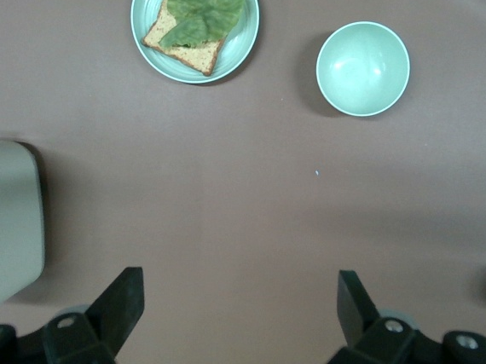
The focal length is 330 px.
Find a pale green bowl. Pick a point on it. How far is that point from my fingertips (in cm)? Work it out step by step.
Where the fingertips would meet: at (241, 288), depth: about 16.4 cm
Pale green bowl: at (362, 65), depth: about 51.1 cm
Forward = object depth - fingertip depth = 51.1 - 16.4 = 34.7 cm
Right of the fingertips: about 16.7 cm
Down from the fingertips: about -21.4 cm
Total distance = sqrt(forward^2 + right^2 + down^2) = sqrt(34.7^2 + 16.7^2 + (-21.4)^2) = 44.1 cm
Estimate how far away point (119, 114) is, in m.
0.545
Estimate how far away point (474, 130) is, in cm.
53.0
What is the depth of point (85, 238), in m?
0.570
